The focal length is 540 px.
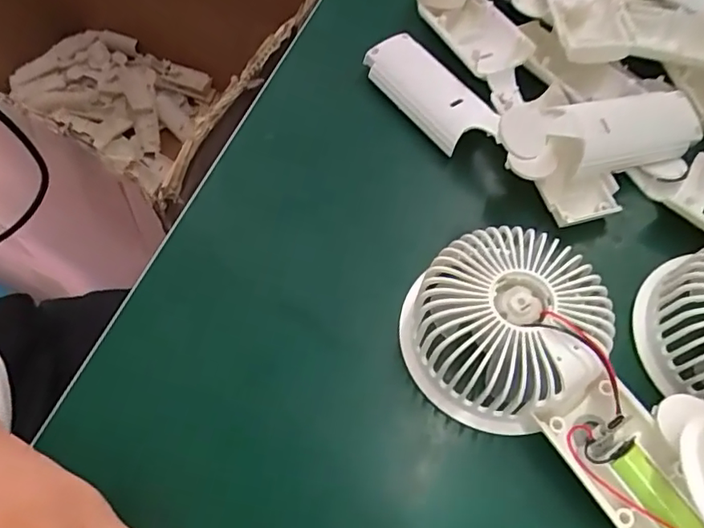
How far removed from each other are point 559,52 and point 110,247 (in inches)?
18.09

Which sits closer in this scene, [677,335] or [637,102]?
[677,335]

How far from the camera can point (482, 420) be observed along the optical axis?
0.23 meters

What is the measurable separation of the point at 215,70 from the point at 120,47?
193mm

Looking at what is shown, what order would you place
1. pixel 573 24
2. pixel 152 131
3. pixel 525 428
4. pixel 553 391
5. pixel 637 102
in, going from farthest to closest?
pixel 152 131
pixel 573 24
pixel 637 102
pixel 525 428
pixel 553 391

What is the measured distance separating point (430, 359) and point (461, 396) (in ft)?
0.07

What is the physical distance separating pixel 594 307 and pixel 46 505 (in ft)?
0.70

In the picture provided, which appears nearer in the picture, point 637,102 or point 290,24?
point 637,102

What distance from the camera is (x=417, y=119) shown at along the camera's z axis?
1.013 feet

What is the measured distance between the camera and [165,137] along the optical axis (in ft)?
3.11

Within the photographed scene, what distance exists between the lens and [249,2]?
70.6cm

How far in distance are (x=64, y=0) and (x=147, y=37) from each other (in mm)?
142

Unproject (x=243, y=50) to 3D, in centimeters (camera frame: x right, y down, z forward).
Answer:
(-16.0, -31.5, 80.6)

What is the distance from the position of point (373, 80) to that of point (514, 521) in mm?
249

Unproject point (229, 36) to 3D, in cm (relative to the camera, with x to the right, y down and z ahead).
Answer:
(-17.9, -33.4, 79.9)

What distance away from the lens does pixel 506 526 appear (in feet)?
0.79

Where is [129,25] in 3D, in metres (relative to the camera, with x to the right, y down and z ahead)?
(-0.364, -0.391, 0.892)

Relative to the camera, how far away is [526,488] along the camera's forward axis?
237 mm

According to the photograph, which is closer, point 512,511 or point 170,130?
point 512,511

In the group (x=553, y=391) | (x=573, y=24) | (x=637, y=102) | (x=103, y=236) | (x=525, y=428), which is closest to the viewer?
(x=553, y=391)

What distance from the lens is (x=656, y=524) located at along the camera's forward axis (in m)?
0.20

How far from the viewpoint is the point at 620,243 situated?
0.938ft

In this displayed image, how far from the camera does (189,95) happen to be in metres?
0.94
